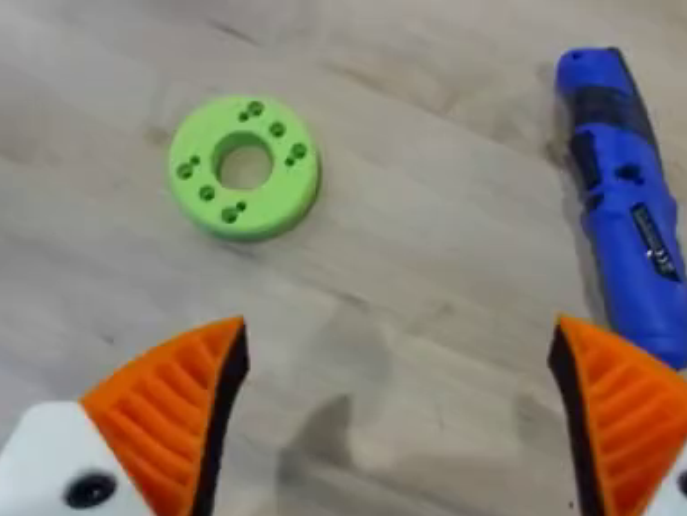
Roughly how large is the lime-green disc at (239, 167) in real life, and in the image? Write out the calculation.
Physical size ~ 9.0 cm
Edges: (170, 167), (320, 167)
Apparent size = 320 - 170 = 150 px
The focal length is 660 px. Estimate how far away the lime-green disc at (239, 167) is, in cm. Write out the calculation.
Distance = focal length * physical size / apparent size = 660 * 9.0 / 150 = 39.6 cm
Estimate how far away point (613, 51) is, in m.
0.386
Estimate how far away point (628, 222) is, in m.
0.356
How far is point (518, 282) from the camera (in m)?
0.434
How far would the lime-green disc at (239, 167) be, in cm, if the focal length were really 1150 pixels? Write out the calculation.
Distance = focal length * physical size / apparent size = 1150 * 9.0 / 150 = 69.0 cm
